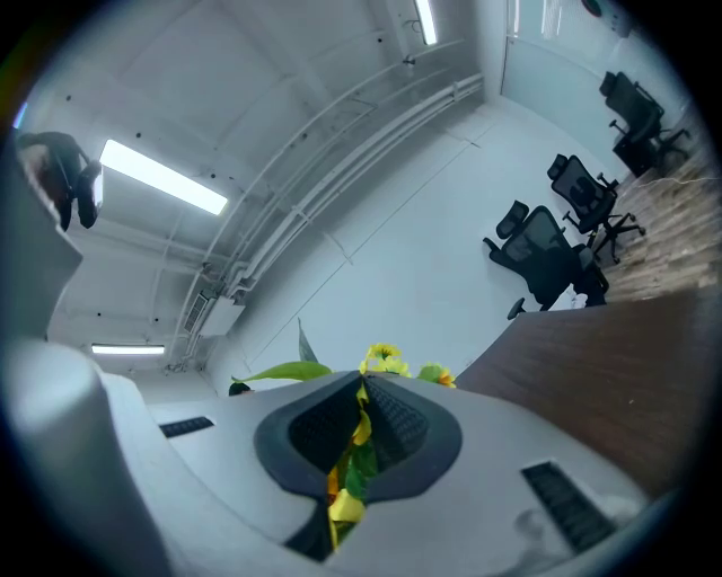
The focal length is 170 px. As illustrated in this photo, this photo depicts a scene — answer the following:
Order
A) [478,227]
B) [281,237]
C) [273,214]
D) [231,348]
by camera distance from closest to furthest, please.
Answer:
[478,227]
[281,237]
[273,214]
[231,348]

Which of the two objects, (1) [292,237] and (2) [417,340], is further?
(1) [292,237]

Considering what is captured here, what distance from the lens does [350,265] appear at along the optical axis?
2.044m

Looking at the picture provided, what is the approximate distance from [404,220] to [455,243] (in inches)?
25.06

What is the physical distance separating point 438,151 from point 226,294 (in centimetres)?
357.0

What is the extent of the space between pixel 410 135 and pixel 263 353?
406.9cm

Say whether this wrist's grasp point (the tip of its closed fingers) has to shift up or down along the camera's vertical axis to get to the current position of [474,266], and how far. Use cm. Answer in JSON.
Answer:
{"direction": "up", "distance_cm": 25.1}

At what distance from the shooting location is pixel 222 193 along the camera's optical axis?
63.93 inches

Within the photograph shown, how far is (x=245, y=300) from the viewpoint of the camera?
104.30 inches

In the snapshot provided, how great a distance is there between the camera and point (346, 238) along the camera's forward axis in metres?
2.121

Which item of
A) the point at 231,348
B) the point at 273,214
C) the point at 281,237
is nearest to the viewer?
the point at 281,237

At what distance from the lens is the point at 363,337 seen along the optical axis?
1857 mm

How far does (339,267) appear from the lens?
2.091 m

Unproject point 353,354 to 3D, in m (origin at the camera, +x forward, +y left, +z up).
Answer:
(1.867, 0.094, -0.786)

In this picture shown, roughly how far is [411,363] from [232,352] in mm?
3109

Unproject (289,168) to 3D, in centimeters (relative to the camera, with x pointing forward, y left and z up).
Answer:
(210.0, 106.3, 172.5)

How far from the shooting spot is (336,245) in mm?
2148

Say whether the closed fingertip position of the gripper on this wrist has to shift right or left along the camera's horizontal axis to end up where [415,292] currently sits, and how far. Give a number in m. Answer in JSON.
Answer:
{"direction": "right", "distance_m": 0.570}

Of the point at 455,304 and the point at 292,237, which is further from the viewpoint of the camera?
the point at 292,237

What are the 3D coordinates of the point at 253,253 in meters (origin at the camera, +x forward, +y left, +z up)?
(2.445, 1.744, 0.529)

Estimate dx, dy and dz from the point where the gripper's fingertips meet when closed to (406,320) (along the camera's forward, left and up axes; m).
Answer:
(1.622, -0.474, -0.311)

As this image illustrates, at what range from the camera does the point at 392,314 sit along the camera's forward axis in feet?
5.868

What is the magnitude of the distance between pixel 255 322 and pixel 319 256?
1564mm

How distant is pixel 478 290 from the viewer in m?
1.514

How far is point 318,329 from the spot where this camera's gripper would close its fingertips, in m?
2.090

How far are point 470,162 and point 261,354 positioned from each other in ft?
13.336

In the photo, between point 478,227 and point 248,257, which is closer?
point 478,227
